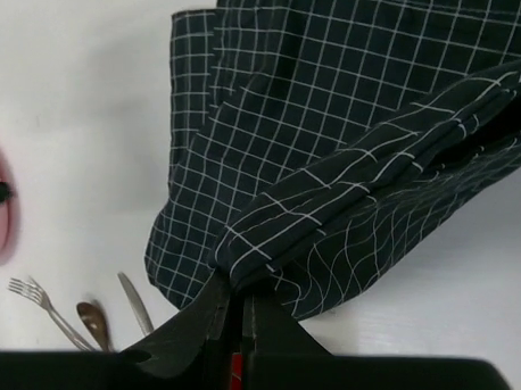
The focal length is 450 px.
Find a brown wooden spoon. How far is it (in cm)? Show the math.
Pixel: (92, 315)
Endpoints: (83, 302), (110, 343)
Apparent span = √((110 - 83)² + (343 - 302)²) = 49 px
Actual span ≈ 5.9 cm
Depth = focal length × actual span / apparent span = 450 × 5.9 / 49 = 54.2 cm
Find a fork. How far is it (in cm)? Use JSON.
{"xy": [29, 289], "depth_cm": 61.6}
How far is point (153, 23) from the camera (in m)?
0.415
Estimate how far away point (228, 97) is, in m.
0.371
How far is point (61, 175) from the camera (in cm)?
53.1
